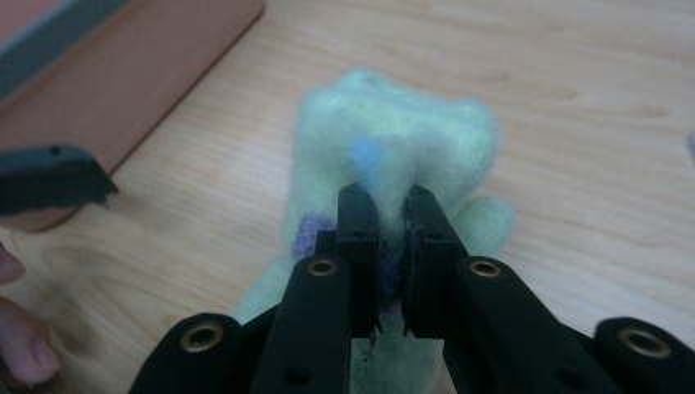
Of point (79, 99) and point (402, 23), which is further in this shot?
point (402, 23)

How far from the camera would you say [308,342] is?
0.05 m

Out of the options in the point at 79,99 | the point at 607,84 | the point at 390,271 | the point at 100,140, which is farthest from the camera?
the point at 607,84

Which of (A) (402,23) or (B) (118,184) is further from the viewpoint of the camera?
(A) (402,23)

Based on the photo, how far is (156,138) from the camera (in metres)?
0.23

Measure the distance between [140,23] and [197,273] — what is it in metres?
0.14

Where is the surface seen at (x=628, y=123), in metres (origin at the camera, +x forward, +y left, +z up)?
(0.213, -0.169, 0.044)

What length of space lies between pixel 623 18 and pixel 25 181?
364 millimetres

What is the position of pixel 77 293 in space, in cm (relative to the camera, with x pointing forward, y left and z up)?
(18.5, 14.1, -5.0)

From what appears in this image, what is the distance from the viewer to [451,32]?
0.27m

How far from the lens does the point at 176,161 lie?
224mm

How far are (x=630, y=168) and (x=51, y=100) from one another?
30.4cm

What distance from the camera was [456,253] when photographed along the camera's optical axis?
7.4 centimetres

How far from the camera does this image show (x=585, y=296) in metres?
0.17

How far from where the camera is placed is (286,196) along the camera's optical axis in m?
0.20

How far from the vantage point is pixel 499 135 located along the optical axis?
0.708 ft

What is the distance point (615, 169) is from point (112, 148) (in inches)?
11.50
